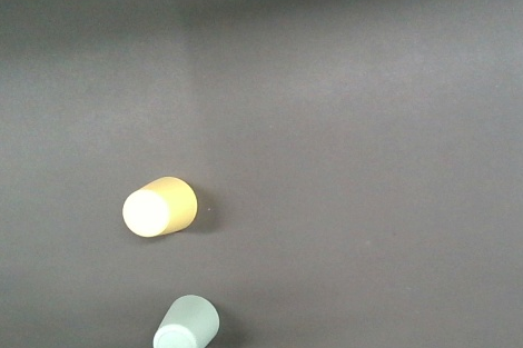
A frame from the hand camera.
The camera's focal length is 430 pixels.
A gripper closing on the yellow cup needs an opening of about 64 mm.
